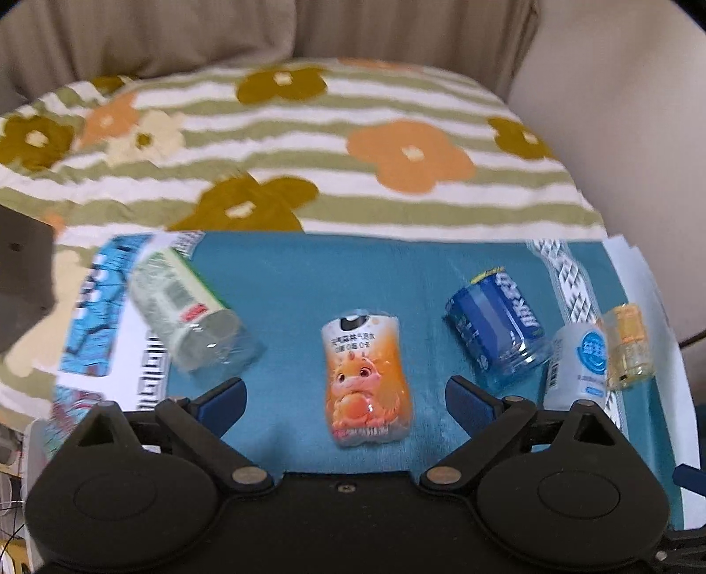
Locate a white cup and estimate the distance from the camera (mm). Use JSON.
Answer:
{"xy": [573, 366], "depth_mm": 224}

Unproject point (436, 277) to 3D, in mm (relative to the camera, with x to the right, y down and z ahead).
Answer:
(87, -28, 313)

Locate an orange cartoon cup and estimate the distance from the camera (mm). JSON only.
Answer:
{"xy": [366, 375], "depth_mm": 204}

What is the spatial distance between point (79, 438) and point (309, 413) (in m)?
0.193

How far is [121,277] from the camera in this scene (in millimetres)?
282

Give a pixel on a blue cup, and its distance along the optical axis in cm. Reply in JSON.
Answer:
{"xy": [498, 326], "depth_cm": 23.0}

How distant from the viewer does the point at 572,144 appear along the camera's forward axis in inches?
31.64

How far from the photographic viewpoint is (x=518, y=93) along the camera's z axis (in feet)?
3.250

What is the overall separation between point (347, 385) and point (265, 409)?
8.1 centimetres

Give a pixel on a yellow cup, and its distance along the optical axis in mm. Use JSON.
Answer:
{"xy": [626, 345], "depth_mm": 241}

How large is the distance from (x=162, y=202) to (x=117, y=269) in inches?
14.20

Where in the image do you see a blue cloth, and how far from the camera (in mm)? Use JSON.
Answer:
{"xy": [291, 287], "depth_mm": 295}

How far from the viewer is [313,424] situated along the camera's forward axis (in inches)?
9.47

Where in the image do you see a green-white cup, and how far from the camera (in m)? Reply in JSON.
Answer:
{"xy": [190, 313], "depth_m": 0.207}

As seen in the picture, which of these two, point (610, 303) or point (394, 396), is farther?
point (610, 303)

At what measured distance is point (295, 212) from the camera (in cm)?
58.1

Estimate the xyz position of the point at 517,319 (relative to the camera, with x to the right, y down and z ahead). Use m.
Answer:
(0.130, 0.010, 0.227)

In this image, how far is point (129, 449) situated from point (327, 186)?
0.617 metres

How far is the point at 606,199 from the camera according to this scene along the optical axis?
28.44 inches

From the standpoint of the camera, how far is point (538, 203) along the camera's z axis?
2.033 feet

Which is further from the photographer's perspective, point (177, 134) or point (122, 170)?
point (177, 134)

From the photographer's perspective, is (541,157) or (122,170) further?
(541,157)

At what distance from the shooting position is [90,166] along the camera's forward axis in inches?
23.87
